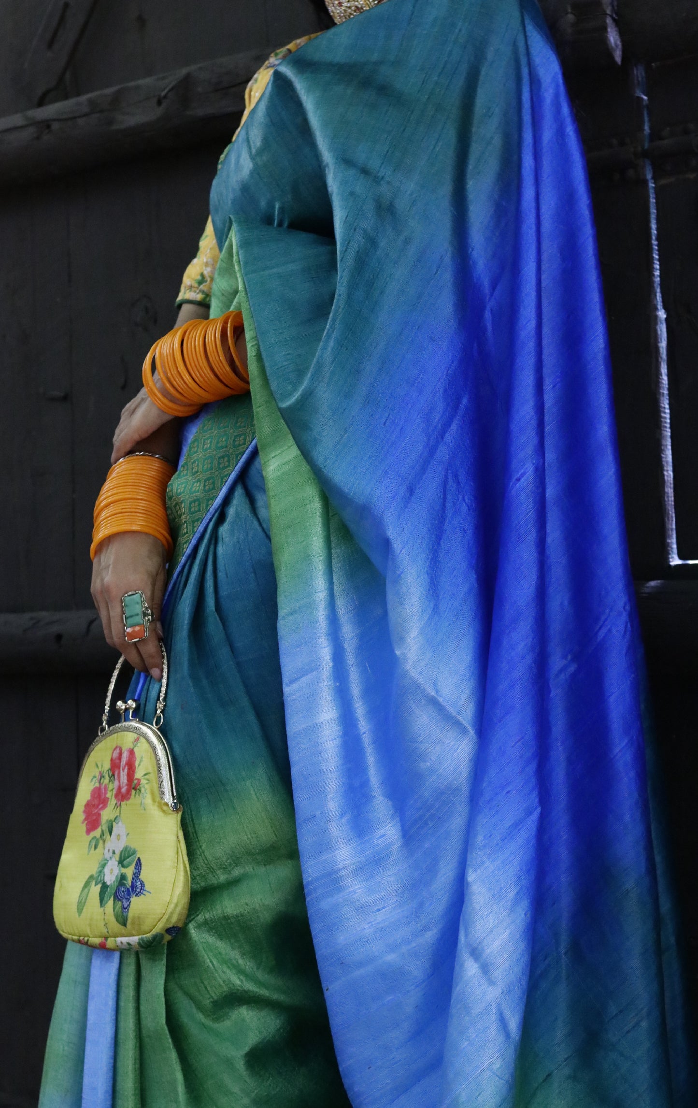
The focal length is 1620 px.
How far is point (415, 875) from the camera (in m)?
1.227
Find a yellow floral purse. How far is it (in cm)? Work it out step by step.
Pixel: (124, 839)
Opposite edges: (115, 947), (162, 646)
Apparent span = sqrt((162 - 115)**2 + (947 - 646)**2) = 305 px
Physical span ~ 25.0 cm
Distance = focal length * physical span / apparent span = 1620 * 25.0 / 305 = 132.8 cm
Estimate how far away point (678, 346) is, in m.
1.665
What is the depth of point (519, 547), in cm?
126.0
